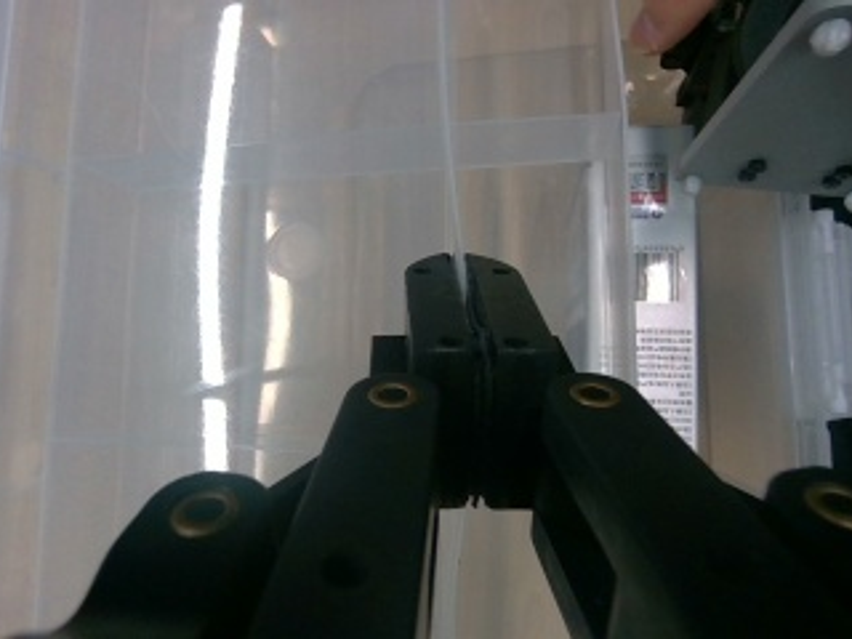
1. In the real world, how wide is the barcode label at pixel (658,272)?
0.6 inches
2. Tell me the distance between the camera and the barcode label at pixel (658,272).
7.6 inches
